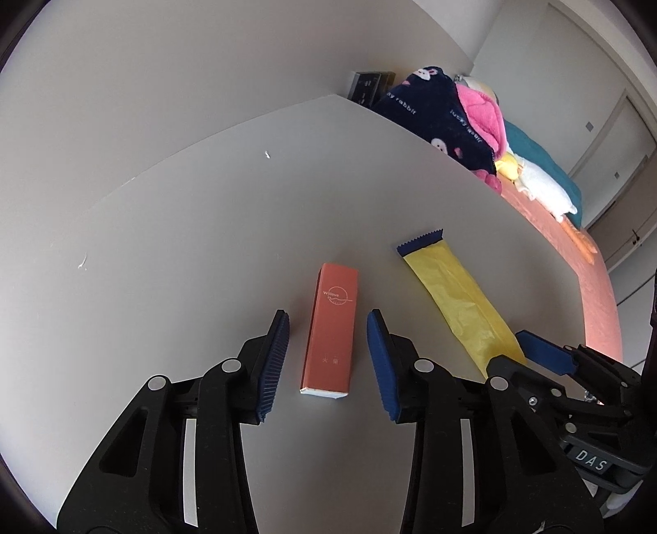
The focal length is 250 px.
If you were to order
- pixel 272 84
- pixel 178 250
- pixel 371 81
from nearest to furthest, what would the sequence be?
pixel 178 250 → pixel 272 84 → pixel 371 81

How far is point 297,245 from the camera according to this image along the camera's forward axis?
0.155 meters

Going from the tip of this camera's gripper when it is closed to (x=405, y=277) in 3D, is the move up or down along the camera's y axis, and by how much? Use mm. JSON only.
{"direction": "up", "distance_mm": 25}

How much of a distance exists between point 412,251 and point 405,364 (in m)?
0.101

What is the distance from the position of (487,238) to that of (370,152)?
14.8 cm

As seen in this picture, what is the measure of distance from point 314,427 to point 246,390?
54 millimetres

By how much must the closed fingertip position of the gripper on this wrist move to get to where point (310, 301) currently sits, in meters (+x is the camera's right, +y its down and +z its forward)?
(-0.010, -0.013, 0.007)

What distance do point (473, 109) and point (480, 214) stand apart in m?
0.303

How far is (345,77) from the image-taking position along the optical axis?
31.5 cm

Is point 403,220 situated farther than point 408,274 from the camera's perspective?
Yes

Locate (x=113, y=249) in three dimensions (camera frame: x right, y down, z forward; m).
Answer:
(-0.137, -0.008, 0.117)

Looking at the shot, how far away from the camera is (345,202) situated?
18.8 cm

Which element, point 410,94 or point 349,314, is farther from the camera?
point 410,94

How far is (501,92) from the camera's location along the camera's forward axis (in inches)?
65.11

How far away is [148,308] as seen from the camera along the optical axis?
108 millimetres

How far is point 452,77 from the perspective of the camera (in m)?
1.051

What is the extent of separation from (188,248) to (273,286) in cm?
5.7

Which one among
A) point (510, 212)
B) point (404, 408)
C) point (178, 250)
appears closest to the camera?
point (404, 408)

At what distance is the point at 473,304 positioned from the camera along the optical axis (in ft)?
0.467

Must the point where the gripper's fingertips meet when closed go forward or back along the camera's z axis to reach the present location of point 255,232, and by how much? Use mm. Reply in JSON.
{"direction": "forward", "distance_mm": 22}

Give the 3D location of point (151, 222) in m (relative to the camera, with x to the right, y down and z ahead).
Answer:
(-0.117, -0.026, 0.135)

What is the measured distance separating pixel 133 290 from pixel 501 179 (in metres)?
1.414

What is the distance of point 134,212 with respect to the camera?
135 mm

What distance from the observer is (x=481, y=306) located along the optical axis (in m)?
0.142

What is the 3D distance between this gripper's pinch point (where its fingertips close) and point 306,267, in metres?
0.039

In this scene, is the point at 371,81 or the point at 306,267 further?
the point at 371,81

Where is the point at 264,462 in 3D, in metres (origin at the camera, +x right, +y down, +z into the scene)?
(-0.030, 0.091, 0.085)
